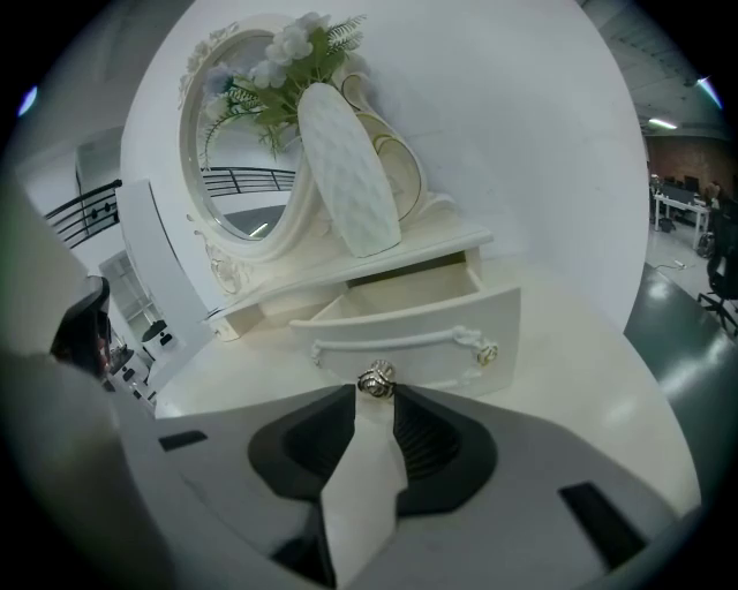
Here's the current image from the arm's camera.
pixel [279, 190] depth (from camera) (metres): 0.304
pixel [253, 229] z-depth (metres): 0.374
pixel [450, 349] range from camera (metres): 0.101
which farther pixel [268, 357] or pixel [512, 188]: pixel [268, 357]
